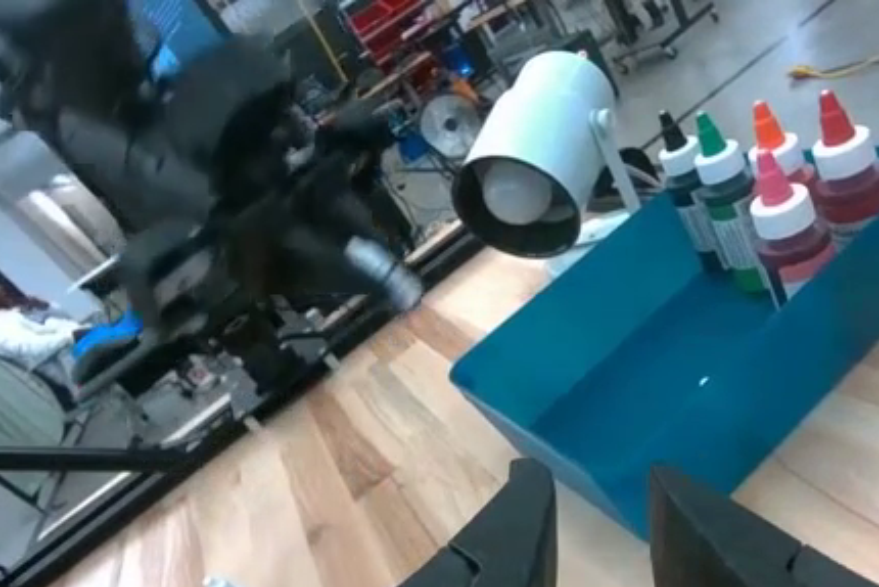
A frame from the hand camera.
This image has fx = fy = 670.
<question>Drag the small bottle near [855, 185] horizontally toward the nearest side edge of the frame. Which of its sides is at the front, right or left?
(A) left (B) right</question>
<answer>B</answer>
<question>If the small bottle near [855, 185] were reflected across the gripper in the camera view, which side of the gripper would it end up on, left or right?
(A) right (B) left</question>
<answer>B</answer>
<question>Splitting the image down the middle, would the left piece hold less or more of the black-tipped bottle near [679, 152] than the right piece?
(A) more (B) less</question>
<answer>B</answer>
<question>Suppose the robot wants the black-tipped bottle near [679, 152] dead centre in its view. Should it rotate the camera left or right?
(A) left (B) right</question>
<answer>B</answer>
